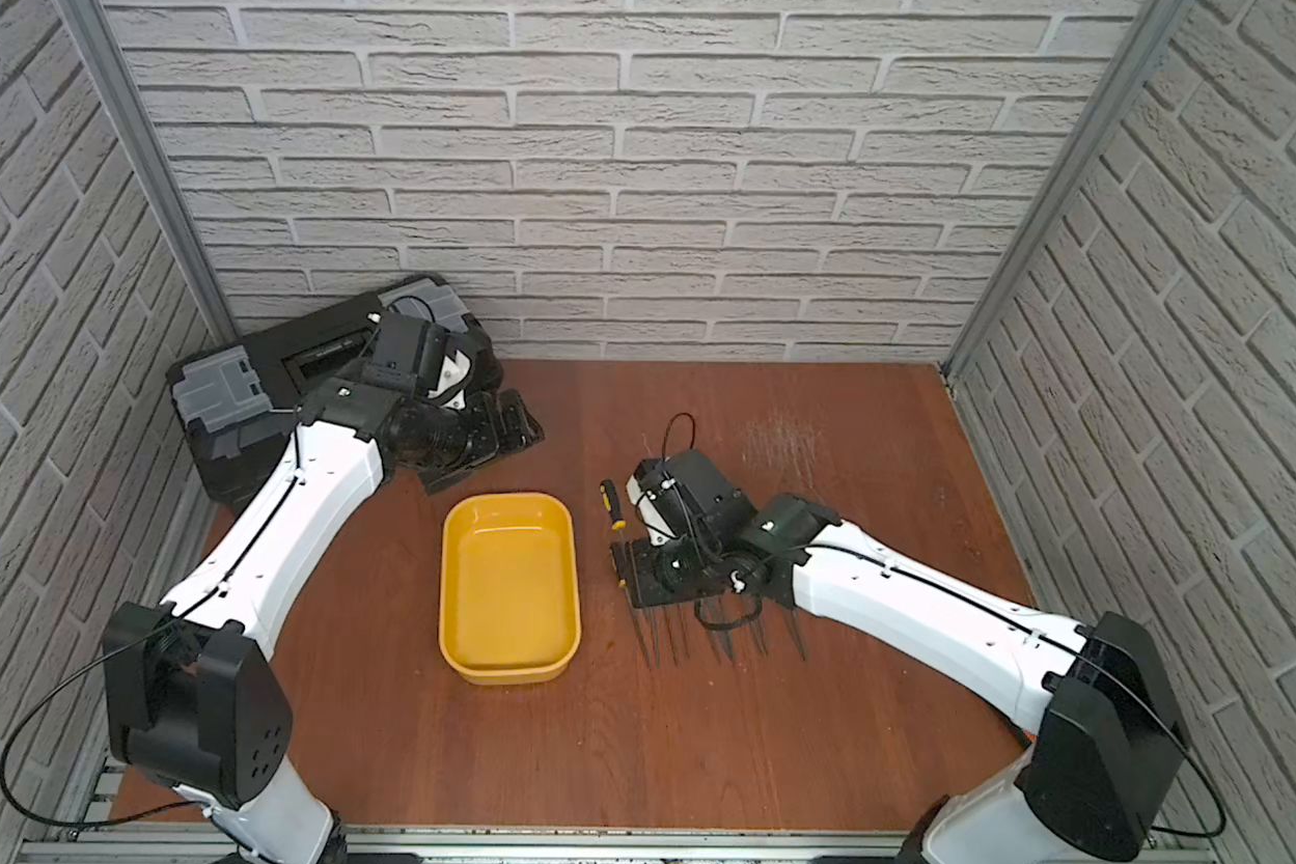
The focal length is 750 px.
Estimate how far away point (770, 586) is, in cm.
59.0
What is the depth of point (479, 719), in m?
0.878
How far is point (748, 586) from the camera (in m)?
0.593
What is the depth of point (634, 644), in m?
0.936
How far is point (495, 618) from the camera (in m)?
0.948
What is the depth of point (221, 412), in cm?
93.0
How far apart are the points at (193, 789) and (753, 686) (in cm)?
63.6
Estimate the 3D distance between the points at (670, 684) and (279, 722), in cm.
53.4
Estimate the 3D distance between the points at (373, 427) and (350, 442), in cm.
2.1
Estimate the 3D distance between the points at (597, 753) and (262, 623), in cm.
50.8
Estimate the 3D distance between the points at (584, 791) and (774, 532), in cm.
41.8
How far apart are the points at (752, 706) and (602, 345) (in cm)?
61.5
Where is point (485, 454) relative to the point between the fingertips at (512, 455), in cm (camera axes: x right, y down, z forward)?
-1.9, -0.4, -10.5
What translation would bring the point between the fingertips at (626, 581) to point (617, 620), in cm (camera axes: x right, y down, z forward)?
-0.1, 7.1, 11.3
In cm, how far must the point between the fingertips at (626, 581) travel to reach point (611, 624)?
13.5
